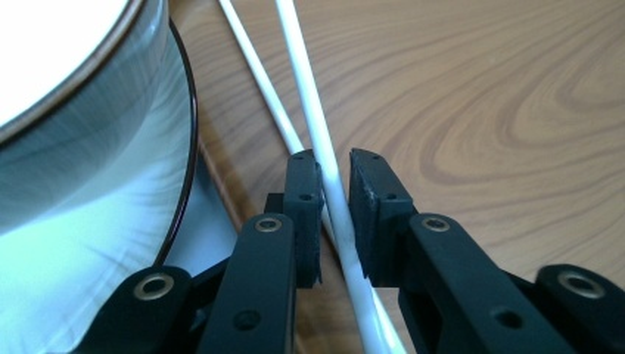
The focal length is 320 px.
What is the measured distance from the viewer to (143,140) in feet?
0.352

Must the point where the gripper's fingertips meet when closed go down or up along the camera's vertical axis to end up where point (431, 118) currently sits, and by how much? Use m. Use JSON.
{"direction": "up", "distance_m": 0.028}

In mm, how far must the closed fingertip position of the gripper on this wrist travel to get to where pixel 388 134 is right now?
40

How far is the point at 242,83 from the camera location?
13.2 cm

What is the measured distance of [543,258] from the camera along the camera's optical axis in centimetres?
13.5

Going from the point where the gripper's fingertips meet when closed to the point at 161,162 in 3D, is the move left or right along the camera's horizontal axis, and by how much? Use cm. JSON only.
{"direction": "left", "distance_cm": 5.8}

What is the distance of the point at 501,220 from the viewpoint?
13.7 cm

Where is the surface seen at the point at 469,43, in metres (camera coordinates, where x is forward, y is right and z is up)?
(0.164, 0.081, 0.069)

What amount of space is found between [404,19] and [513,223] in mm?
109

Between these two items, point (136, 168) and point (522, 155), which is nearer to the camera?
point (136, 168)

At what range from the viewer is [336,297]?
4.49 inches

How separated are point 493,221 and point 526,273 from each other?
2.5cm

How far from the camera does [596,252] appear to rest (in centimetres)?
14.2

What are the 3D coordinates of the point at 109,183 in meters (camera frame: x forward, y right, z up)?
(0.105, -0.067, -0.002)

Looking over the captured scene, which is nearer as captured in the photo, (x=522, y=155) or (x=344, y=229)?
(x=344, y=229)

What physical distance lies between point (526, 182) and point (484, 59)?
0.066m

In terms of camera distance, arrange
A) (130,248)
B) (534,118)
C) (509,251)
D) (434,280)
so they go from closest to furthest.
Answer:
(434,280), (130,248), (509,251), (534,118)

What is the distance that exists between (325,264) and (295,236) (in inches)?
1.63

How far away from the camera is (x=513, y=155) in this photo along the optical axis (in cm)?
14.8

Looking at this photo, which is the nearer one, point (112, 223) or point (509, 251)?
point (112, 223)

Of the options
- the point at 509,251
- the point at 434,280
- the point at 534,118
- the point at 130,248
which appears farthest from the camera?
the point at 534,118

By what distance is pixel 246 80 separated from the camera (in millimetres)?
132

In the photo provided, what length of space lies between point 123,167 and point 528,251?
0.530 ft

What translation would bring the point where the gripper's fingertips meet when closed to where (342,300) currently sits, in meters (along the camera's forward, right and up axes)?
(0.003, 0.001, -0.042)

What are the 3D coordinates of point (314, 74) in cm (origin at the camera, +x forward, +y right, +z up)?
(14.0, 0.1, 4.5)

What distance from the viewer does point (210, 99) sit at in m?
0.127

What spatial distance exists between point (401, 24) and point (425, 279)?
5.35 inches
